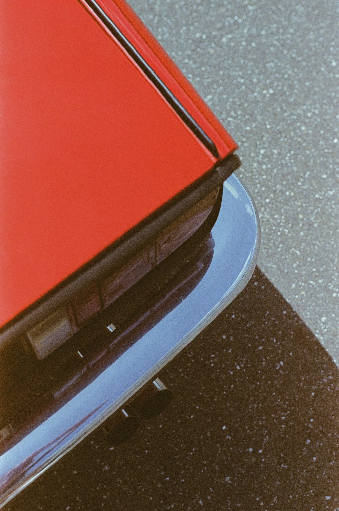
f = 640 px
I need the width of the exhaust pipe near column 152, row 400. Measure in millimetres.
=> 55 mm
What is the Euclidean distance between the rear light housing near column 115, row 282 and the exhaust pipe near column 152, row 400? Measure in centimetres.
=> 36.3 cm
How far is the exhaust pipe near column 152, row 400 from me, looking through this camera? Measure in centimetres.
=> 121.4 cm
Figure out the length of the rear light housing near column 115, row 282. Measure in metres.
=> 0.366 m
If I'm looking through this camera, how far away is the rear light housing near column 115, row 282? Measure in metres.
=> 0.941 m
